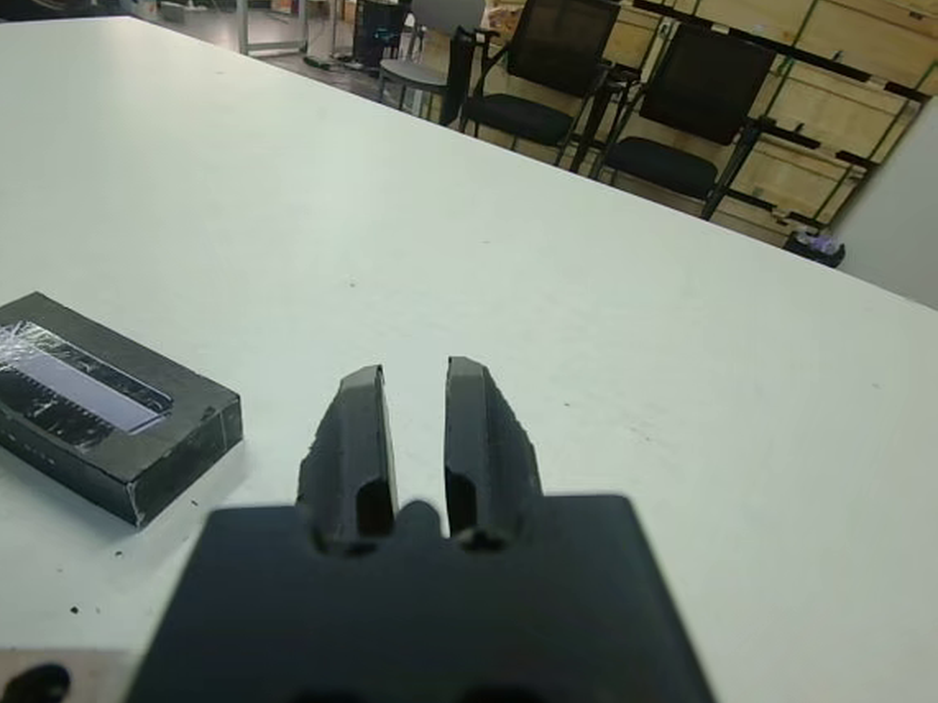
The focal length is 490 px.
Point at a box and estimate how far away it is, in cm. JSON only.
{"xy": [119, 422], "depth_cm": 17.6}
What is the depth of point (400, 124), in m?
0.588
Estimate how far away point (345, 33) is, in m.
3.543
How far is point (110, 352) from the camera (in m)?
0.199
